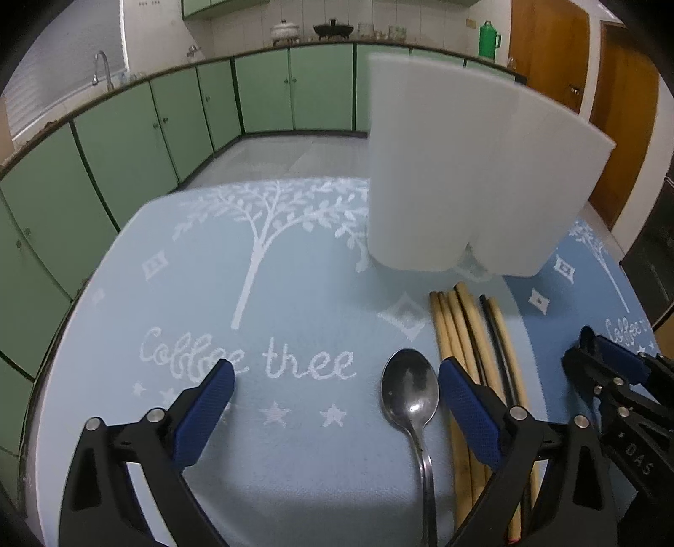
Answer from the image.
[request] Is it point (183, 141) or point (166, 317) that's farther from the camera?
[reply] Between point (166, 317) and point (183, 141), the one that lies farther from the camera is point (183, 141).
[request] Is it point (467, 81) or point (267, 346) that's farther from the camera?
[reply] Between point (267, 346) and point (467, 81), the one that lies farther from the camera is point (267, 346).
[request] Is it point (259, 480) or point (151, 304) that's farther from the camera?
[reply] Between point (151, 304) and point (259, 480), the one that lies farther from the camera is point (151, 304).
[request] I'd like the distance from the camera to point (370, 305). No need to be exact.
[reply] From the lens, point (370, 305) is about 14 cm away.
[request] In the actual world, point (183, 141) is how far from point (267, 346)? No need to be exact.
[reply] Straight-line distance, point (183, 141) to point (267, 346): 164 cm.
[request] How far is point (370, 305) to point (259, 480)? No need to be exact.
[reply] distance from point (370, 305) to point (259, 480) is roughly 11 cm
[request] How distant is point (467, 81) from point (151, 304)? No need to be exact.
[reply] The 3D distance between point (151, 304) and point (467, 81) comes to 21 cm.
